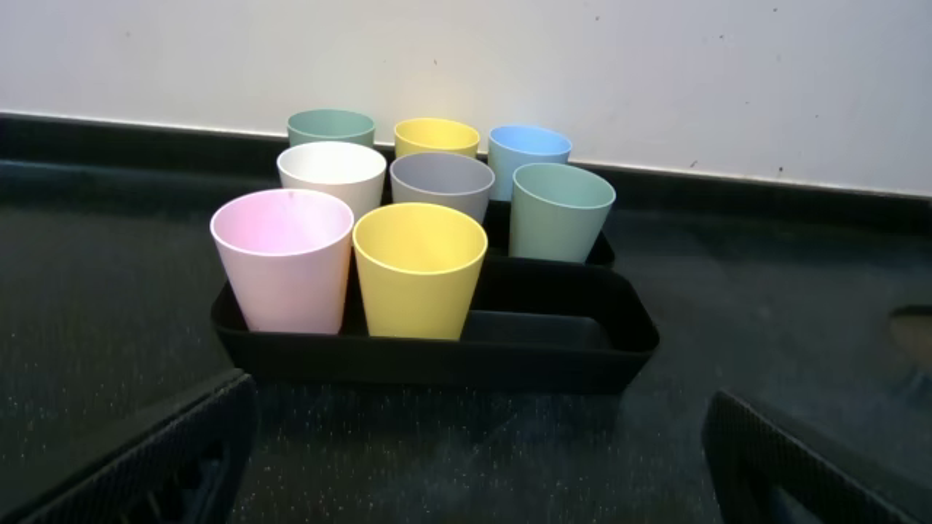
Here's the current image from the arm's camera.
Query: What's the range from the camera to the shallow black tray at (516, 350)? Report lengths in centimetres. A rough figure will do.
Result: 28 cm from the camera.
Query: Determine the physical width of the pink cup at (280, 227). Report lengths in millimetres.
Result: About 68 mm, judging by the image.
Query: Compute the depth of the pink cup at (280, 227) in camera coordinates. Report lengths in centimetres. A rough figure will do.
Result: That's 30 cm.
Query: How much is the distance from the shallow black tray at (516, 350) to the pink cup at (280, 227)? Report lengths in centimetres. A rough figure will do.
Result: Roughly 17 cm in a straight line.
